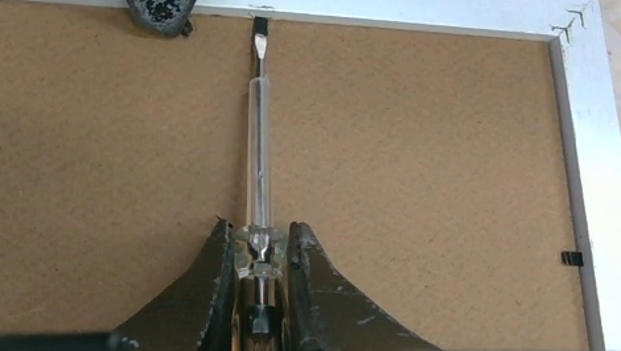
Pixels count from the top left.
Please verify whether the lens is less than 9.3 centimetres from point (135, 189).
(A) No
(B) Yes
A
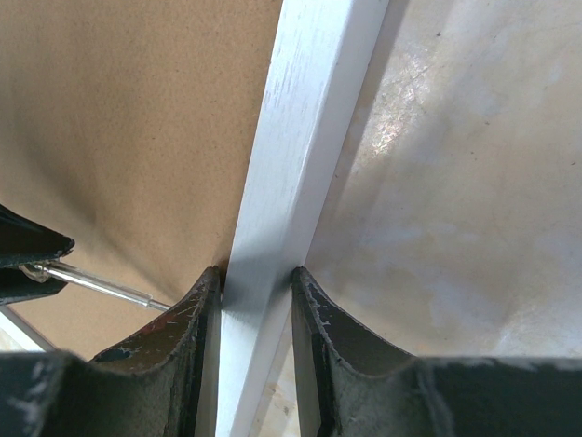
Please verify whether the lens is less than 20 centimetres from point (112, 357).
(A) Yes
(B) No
A
